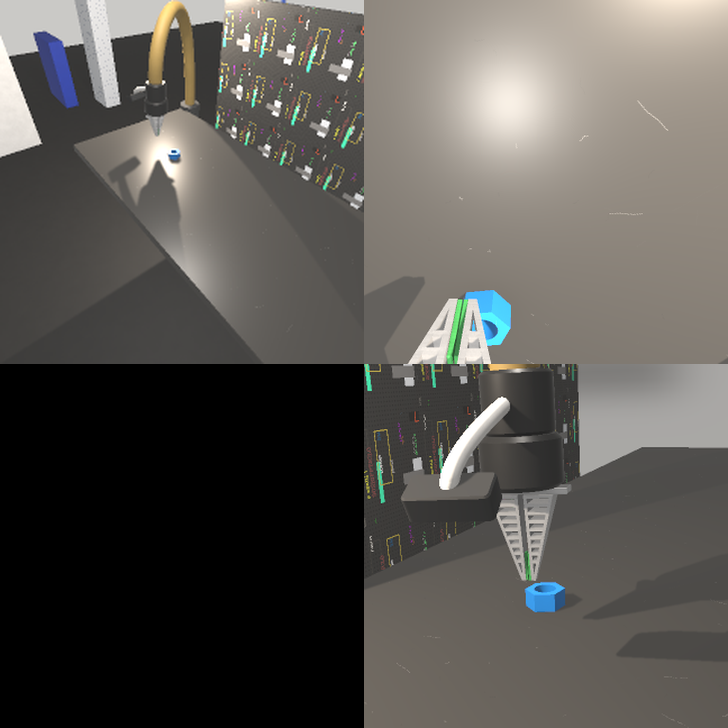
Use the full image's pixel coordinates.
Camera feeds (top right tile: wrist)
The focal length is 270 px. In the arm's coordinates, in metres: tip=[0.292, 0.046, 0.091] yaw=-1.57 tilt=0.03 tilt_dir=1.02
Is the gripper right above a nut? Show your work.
Nut: at (493, 313)
Spot straight below the gripper: (477, 231)
Gap right in the image ≈ 0.013 m
Gap up in the image ≈ -0.059 m
Image right, in the arm's axes = (cos(yaw), sin(yaw)) = (cos(-1.57), sin(-1.57)) = (0.001, -1.000)
Image up, in the arm's axes = (-sin(yaw), cos(yaw)) = (1.000, 0.001)
Move = gap right · image right + gap up · image up = 0.013 · (0.001, -1.000) + (-0.059) · (1.000, 0.001) = (-0.059, -0.013) m
Goal = tip + move = (0.292, 0.046) + (-0.059, -0.013) = (0.233, 0.033) m
Length of the move = √((-0.059)² + (-0.013)²) = 0.060 m
Lined up (within 0.02 m)? 0.060 ≥ 0.02, so no
